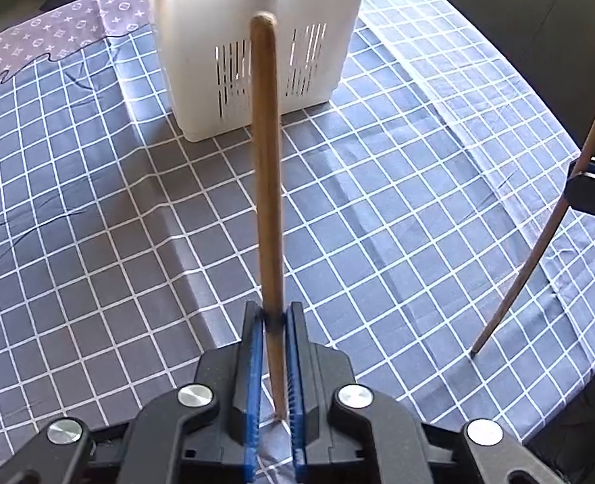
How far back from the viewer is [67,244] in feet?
0.89

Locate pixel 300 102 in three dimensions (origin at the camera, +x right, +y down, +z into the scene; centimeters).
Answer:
(0.3, -11.3, 32.5)

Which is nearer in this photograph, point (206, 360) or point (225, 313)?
point (206, 360)

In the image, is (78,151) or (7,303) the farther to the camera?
(78,151)

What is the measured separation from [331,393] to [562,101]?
971 millimetres

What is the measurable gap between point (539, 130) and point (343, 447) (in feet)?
1.34

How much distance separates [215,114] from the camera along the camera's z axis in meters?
0.29

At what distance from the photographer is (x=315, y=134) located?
0.33 m

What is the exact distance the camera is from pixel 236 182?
30.4 centimetres

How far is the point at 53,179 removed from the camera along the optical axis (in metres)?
0.29

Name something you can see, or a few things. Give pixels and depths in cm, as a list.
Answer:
- white slotted utensil holder [207,14]: 20.3 cm

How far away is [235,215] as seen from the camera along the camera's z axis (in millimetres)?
294

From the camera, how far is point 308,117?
33.4 centimetres

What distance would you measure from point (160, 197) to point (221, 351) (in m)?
0.22

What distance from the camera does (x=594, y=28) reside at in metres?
0.59

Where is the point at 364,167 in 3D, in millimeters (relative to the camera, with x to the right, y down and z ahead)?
(53, -58, 321)

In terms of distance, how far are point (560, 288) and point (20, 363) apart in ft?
1.38
